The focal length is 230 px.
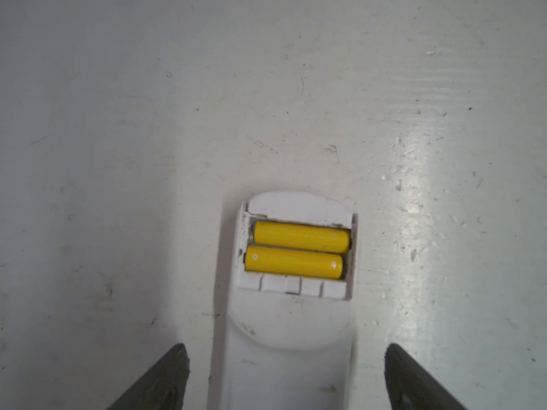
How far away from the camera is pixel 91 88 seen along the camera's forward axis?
0.426ft

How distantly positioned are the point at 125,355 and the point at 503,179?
0.21 m

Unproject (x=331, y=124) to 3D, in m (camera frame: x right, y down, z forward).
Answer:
(0.030, -0.038, 0.120)

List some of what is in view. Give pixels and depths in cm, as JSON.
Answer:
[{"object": "white plastic remote control", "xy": [288, 355], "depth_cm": 9.5}]

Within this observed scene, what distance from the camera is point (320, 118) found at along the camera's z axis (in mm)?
120

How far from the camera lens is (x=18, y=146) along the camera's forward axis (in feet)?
0.42

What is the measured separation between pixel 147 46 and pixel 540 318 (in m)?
0.24

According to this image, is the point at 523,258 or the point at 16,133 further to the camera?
the point at 16,133

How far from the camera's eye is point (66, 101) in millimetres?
130

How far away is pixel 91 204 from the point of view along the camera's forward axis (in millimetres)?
123

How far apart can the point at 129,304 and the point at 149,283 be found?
14 mm

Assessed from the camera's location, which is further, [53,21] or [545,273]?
[53,21]

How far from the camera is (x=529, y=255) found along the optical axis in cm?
10.7

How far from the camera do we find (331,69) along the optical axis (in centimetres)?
12.3

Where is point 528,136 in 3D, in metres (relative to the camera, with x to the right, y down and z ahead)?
(0.128, -0.033, 0.113)

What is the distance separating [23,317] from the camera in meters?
0.12

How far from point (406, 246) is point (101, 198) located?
0.513 feet
